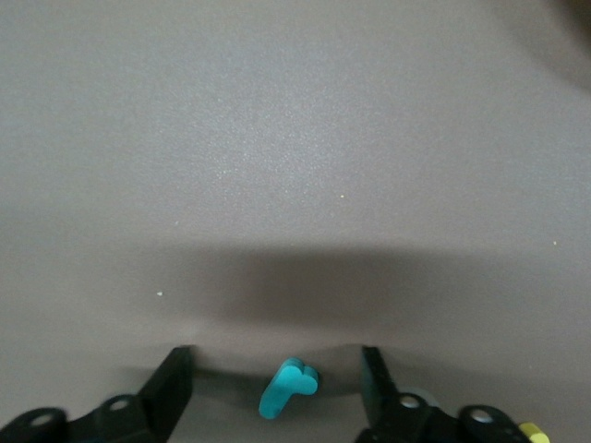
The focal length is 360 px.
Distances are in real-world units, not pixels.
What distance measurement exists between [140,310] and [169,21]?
11.9 cm

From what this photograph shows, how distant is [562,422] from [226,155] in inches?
7.13

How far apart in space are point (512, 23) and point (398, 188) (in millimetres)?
79

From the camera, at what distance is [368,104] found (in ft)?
0.472

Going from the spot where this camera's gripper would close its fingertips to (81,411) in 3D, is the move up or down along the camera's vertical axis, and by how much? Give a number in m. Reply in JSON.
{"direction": "down", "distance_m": 0.018}

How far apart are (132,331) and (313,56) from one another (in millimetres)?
137

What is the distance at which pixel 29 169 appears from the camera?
0.148 metres

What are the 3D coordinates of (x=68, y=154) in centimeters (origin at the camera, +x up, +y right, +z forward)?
(2.9, -9.5, 14.7)

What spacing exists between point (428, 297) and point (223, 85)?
0.122 m

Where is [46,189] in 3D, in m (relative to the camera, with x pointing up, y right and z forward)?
(0.015, -0.105, 0.148)

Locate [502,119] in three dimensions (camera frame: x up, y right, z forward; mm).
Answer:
(43, 83, 143)

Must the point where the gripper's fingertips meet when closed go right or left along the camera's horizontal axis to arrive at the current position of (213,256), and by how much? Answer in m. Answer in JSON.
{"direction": "left", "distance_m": 0.025}

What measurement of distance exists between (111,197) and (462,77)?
0.497 ft

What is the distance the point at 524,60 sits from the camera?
5.58 inches

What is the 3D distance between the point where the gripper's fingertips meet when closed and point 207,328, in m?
0.036

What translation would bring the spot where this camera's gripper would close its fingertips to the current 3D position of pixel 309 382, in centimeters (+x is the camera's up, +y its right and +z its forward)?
(-0.2, 1.5, -1.9)

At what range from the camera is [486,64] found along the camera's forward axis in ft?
0.466

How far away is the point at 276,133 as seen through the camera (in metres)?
0.145

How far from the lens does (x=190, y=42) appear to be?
144 mm

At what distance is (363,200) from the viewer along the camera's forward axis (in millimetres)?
146

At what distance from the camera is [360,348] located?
15.0cm

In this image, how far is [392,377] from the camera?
15.1 cm
